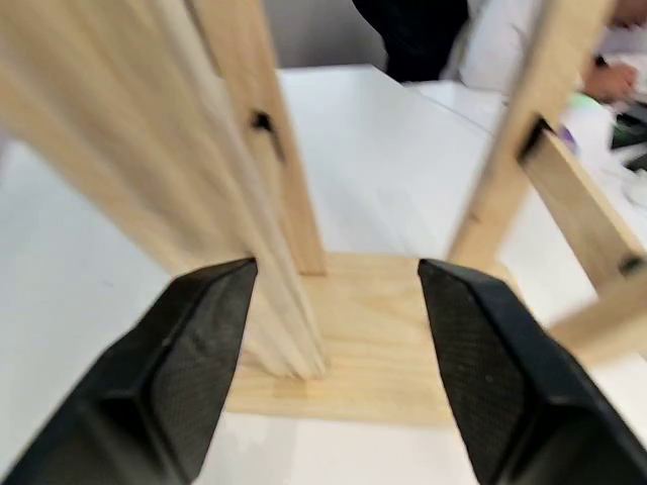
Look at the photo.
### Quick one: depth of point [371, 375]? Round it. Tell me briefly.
About 23 centimeters from the camera.

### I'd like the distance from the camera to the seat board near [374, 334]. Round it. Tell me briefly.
Around 25 centimeters.

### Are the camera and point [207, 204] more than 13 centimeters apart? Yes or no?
no

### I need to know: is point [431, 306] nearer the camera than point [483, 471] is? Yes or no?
no

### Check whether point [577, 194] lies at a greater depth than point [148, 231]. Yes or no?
yes

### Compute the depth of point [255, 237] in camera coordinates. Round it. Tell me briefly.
Looks like 10 centimeters.

